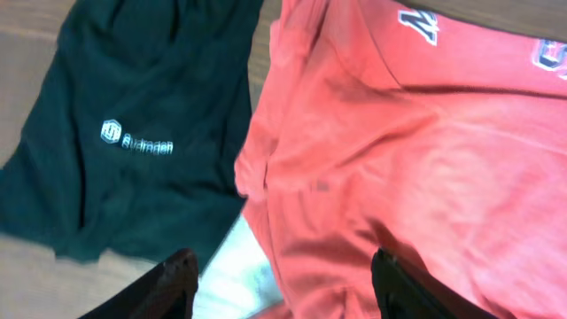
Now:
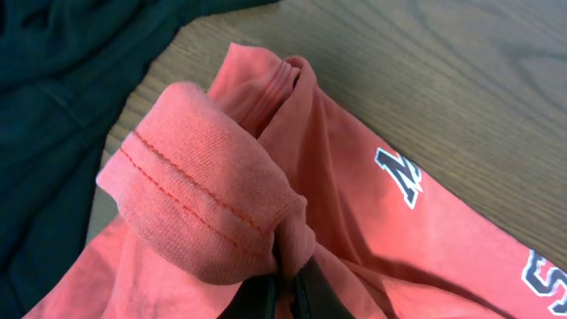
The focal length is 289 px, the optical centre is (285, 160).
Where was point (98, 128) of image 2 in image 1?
[243, 60]
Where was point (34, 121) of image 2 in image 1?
[214, 63]
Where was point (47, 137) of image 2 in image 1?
[221, 71]
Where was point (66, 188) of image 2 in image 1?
[236, 98]
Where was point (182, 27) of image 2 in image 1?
out of view
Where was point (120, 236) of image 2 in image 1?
[273, 116]
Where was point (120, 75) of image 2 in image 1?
[246, 24]
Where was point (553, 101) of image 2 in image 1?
out of view
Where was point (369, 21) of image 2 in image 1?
out of view
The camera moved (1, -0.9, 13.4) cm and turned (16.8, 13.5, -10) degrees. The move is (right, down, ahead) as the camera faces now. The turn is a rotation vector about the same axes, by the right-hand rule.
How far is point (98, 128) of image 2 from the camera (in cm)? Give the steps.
Match in image 1: (243, 60)
Lens distortion: small
With the camera's turn undone = (243, 60) rotated by (-16.8, -13.5, 10) degrees = (186, 134)
Parallax in x = 186 - 98 = 88 px
Pixels from centre = 186 - 285 = -99 px
Depth = (focal length · move right - pixels from centre · move ahead) / parallax = (289 · 1 - (-99) · 13.4) / 88 = (289 - (-1326.6)) / 88 = 1615.6 / 88 = 18.4 cm
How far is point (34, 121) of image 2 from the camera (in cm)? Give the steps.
Match in image 1: (214, 63)
Lens distortion: small
With the camera's turn undone = (214, 63) rotated by (-16.8, -13.5, 10) degrees = (154, 130)
Parallax in x = 154 - 34 = 120 px
Pixels from centre = 154 - 285 = -131 px
Depth = (focal length · move right - pixels from centre · move ahead) / parallax = (289 · 1 - (-131) · 13.4) / 120 = (289 - (-1755.4)) / 120 = 2044.4 / 120 = 17.0 cm
